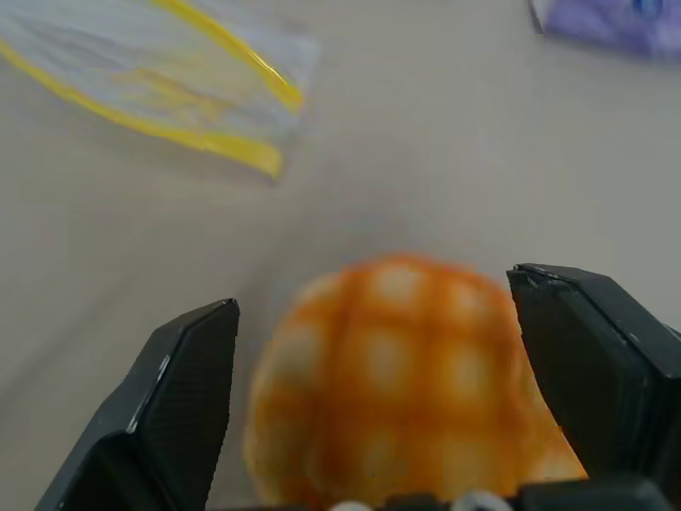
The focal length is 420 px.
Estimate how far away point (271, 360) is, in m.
0.096
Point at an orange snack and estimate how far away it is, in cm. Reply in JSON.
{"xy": [399, 389], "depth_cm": 8.7}
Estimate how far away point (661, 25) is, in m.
0.272
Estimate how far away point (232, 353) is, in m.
0.096
